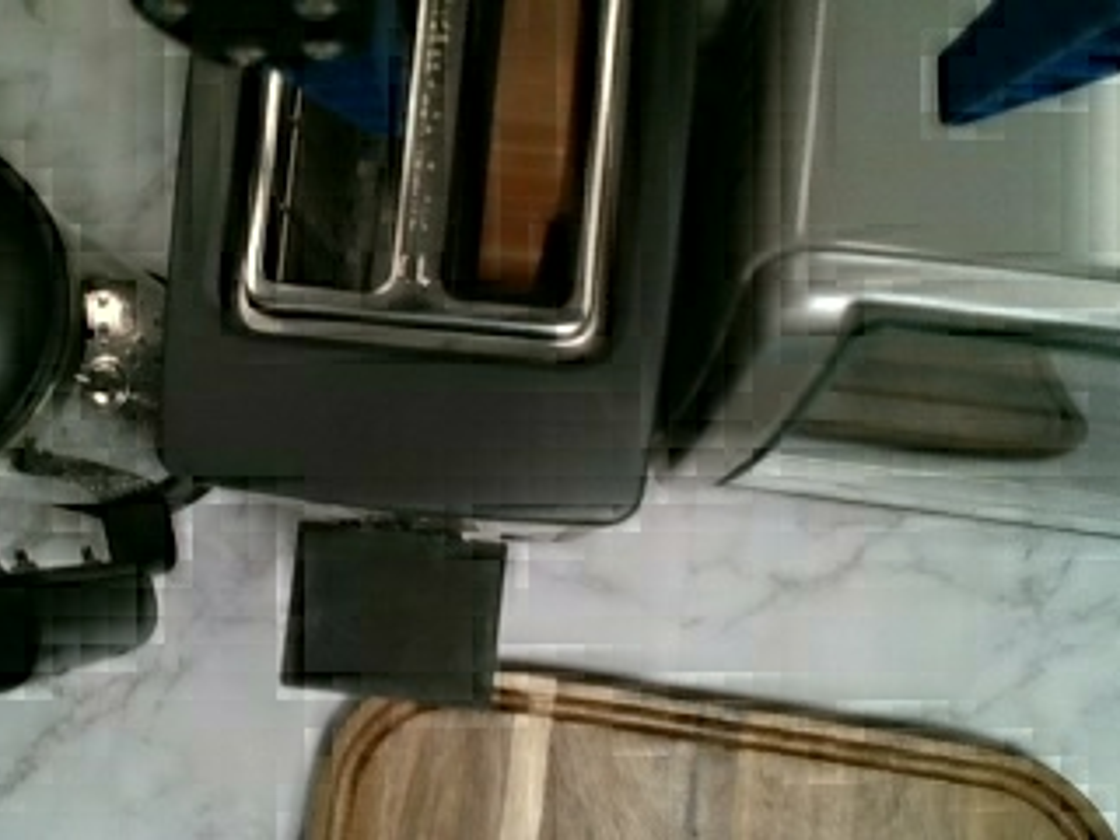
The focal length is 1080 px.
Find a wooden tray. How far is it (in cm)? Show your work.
Pixel: (593, 761)
Edge pixels: (323, 757), (1020, 757)
Apparent size = 1020 − 323 = 697 px
Real size ≈ 27.1 cm
Depth = focal length × real size ÷ apparent size = 1080 × 27.1 ÷ 697 = 42.0 cm
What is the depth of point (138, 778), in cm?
45.4
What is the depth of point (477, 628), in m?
0.301
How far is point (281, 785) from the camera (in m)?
0.449
